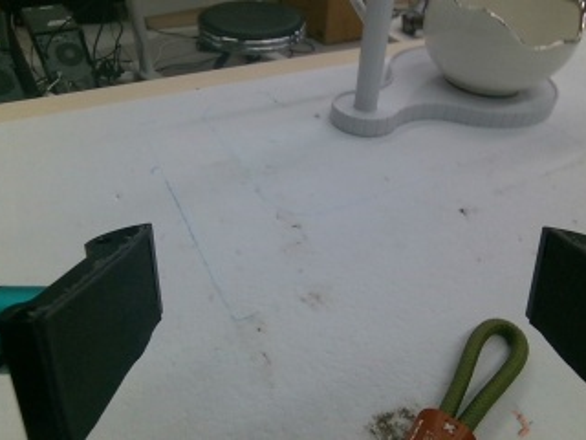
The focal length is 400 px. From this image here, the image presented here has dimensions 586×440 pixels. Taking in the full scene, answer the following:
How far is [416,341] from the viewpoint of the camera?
19.3 centimetres

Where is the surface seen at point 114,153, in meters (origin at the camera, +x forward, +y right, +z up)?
(0.302, -0.134, 0.050)

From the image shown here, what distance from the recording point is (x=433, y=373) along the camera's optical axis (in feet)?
0.596

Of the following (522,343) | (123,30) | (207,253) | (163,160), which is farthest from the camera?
(123,30)

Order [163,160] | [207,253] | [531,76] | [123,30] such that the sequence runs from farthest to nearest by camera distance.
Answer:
[123,30]
[531,76]
[163,160]
[207,253]

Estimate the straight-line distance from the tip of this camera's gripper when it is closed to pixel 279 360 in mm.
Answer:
94

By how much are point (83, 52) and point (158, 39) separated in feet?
3.121

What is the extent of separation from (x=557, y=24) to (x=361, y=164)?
24.4cm

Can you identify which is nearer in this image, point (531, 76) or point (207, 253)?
point (207, 253)

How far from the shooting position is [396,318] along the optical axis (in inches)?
7.99

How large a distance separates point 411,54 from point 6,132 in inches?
15.59

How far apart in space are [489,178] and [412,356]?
170mm

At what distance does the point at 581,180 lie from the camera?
298 mm

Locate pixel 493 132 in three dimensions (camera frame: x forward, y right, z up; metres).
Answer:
(0.345, 0.177, 0.077)

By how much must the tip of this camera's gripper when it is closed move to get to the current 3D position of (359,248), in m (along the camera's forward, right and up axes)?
(0.125, 0.027, -0.010)

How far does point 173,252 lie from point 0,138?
19.3 centimetres

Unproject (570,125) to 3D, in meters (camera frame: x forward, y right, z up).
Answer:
(0.362, 0.260, 0.088)

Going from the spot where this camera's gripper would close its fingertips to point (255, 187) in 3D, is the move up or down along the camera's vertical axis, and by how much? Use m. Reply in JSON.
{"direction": "up", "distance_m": 0.030}

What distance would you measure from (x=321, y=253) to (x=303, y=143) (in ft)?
0.391

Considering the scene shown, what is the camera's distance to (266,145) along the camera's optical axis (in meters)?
0.317

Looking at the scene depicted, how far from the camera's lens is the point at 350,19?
2247mm

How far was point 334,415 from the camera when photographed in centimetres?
16.7

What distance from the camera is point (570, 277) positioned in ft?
0.273

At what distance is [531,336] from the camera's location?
7.74 inches

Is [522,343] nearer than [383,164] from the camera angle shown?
Yes

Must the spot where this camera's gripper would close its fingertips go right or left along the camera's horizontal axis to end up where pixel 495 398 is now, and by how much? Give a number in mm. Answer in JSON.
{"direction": "right", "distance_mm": 74}

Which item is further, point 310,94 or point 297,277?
point 310,94
